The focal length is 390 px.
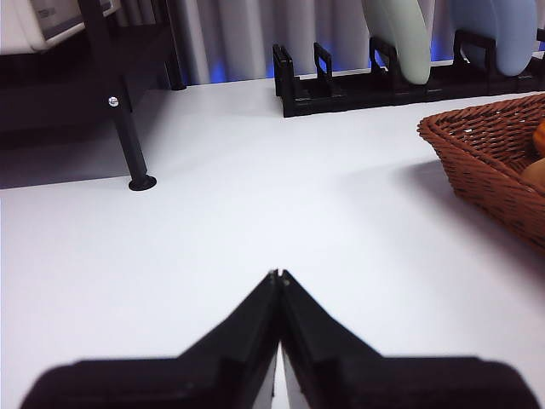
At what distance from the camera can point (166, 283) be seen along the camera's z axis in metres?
0.290

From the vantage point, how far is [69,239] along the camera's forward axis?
34.5cm

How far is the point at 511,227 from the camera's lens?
30.2 centimetres

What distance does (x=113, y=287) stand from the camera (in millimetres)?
290

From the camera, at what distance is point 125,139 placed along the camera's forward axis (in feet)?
1.257

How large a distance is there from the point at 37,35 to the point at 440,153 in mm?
369

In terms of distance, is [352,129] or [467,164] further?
[352,129]

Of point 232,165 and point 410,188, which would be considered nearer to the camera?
point 410,188

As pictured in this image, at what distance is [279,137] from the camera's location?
50.7cm

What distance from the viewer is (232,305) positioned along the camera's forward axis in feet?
0.877

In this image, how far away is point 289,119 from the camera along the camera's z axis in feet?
1.831

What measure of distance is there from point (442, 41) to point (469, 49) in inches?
6.98

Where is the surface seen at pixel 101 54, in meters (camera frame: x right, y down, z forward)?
(-0.154, -0.132, 0.339)

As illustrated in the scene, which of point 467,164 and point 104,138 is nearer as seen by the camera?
point 467,164

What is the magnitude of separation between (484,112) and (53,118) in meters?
0.400

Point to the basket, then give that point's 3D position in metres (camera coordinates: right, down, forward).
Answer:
(490, 163), at (0.149, -0.030, 0.275)

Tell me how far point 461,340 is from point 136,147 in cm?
33.2

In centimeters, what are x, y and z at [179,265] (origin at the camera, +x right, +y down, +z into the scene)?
(-7.9, 4.8, 30.6)
